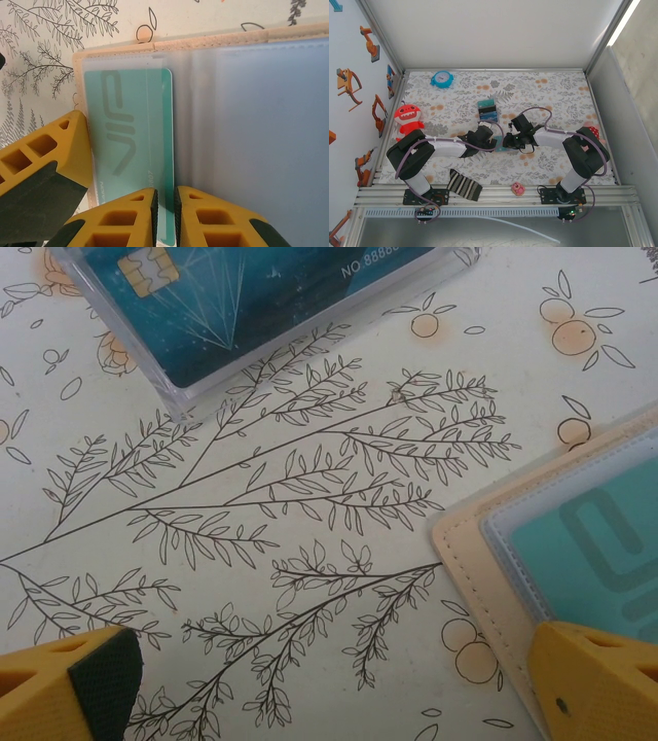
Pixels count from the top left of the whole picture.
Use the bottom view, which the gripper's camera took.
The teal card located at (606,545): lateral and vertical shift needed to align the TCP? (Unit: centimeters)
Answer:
7 cm right; 2 cm up
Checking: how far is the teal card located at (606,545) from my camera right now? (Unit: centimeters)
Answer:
10 cm
